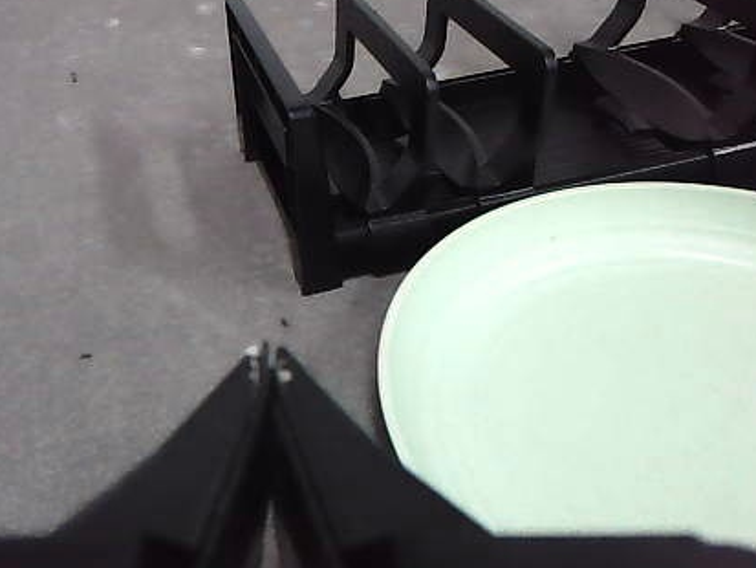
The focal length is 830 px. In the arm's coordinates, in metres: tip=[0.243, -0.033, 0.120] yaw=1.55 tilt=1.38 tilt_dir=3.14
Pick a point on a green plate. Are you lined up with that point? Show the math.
Green plate: at (621, 374)
Where the gripper would land if lowered vertically: below the picture
Error right in the picture ~ 0.106 m
Error up in the picture ~ 0.116 m
Picture right, in the arm's axes = (cos(yaw), sin(yaw)) = (cos(1.55), sin(1.55)) = (0.021, 1.000)
Picture up, in the arm's axes = (-sin(yaw), cos(yaw)) = (-1.000, 0.021)
Move = error right * picture right + error up * picture up = 0.106 * (0.021, 1.000) + 0.116 * (-1.000, 0.021) = (-0.114, 0.108) m
Target = tip + move = (0.243, -0.033) + (-0.114, 0.108) = (0.129, 0.075) m
Distance to move = sqrt((-0.114)**2 + 0.108**2) = 0.157 m
Lined up (within 0.02 m)? 0.157 >= 0.02, so no
